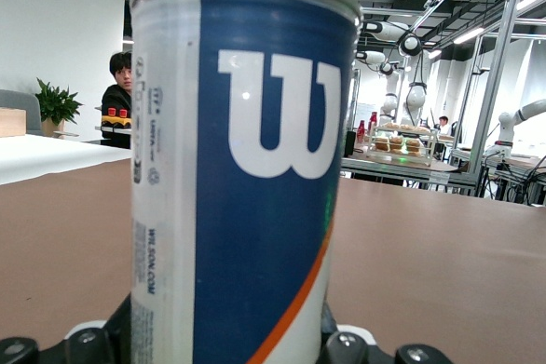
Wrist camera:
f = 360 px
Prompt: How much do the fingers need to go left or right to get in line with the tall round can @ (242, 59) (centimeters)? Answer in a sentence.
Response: It's 0.9 cm to the right.

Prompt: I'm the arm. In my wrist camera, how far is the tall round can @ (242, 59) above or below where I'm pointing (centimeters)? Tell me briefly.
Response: Estimate: 9.5 cm up.

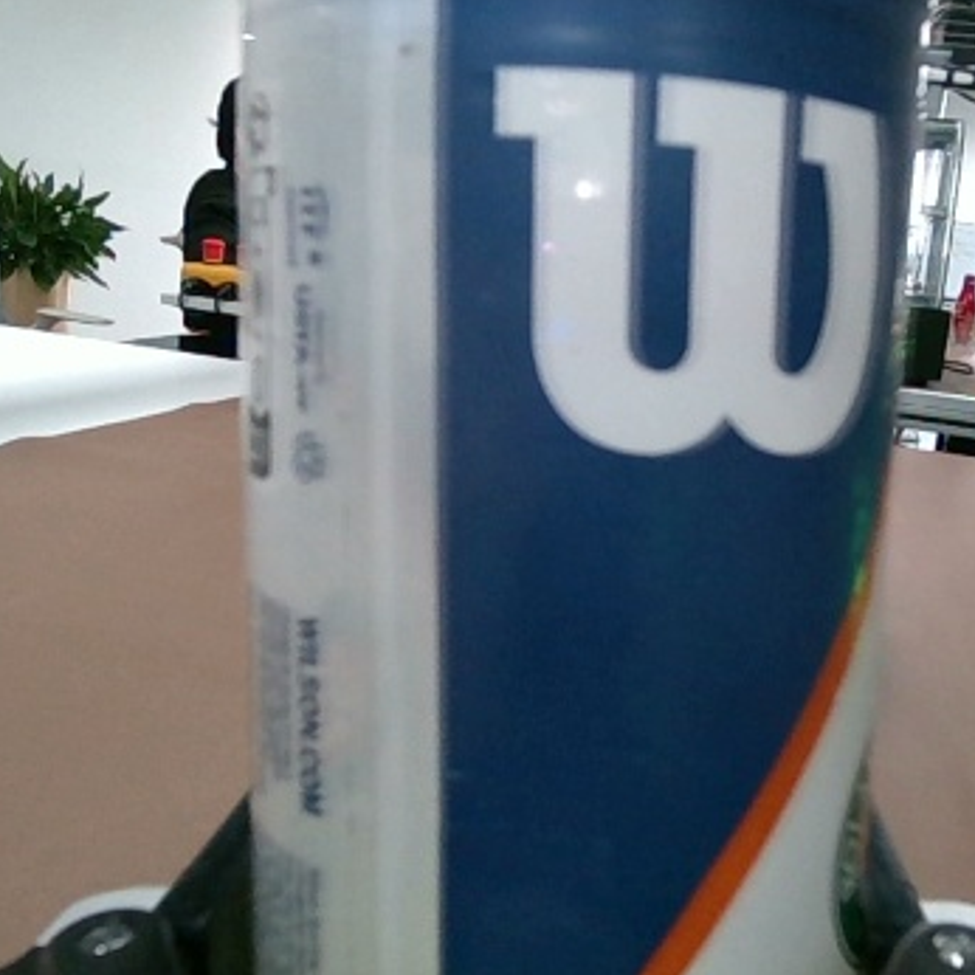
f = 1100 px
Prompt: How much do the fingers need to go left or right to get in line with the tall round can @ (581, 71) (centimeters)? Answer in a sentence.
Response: It's 0.7 cm to the right.

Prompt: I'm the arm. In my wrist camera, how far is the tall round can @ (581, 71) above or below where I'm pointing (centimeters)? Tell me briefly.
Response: Estimate: 9.6 cm up.

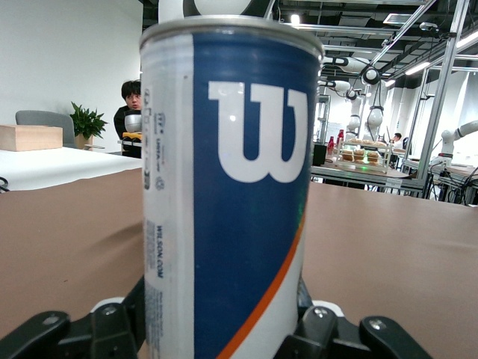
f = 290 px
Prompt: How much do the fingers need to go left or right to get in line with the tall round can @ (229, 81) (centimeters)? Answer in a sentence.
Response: It's 0.7 cm to the right.

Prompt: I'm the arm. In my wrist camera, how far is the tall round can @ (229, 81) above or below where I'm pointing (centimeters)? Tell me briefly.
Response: Estimate: 9.8 cm up.

